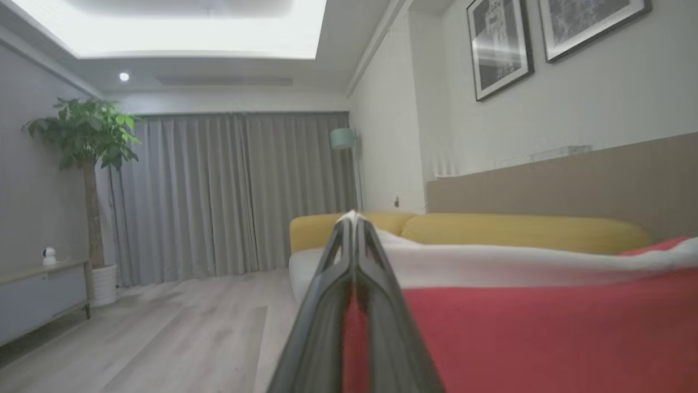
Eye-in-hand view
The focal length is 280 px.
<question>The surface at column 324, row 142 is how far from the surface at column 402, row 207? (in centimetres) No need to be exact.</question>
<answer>185</answer>
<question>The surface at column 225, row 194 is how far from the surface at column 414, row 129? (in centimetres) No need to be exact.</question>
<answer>253</answer>
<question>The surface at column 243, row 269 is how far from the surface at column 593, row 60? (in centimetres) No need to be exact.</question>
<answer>364</answer>
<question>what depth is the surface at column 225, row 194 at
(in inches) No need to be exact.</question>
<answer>137</answer>
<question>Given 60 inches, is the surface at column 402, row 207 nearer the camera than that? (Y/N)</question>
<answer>N</answer>
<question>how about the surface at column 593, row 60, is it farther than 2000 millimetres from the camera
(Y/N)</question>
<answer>N</answer>
